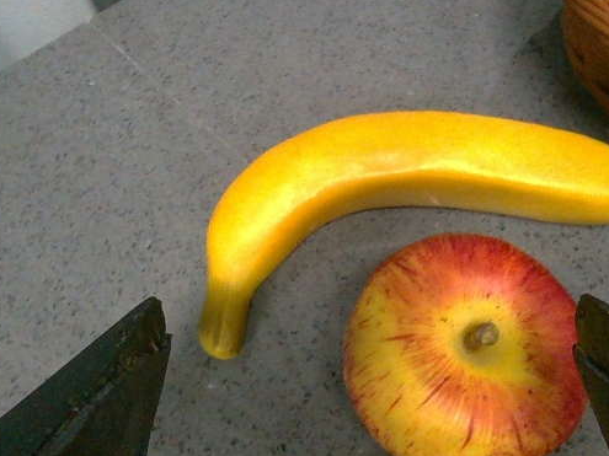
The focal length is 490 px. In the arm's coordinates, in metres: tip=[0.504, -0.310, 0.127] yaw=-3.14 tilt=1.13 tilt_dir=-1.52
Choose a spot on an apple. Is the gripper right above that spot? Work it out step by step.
Apple: pixel (464, 359)
Going straight down, the gripper lands at: (363, 344)
Gap right in the picture ~ 0.025 m
Gap up in the picture ~ -0.005 m
Picture right, in the arm's axes = (cos(yaw), sin(yaw)) = (cos(-3.14), sin(-3.14)) = (-1.000, -0.002)
Picture up, in the arm's axes = (-sin(yaw), cos(yaw)) = (0.002, -1.000)
Move = gap right * picture right + gap up * picture up = 0.025 * (-1.000, -0.002) + (-0.005) * (0.002, -1.000) = (-0.025, 0.005) m
Target = tip + move = (0.504, -0.310) + (-0.025, 0.005) = (0.479, -0.305) m
Distance to move = sqrt((-0.025)**2 + 0.005**2) = 0.025 m
Lined up (within 0.02 m)? 0.025 >= 0.02, so no
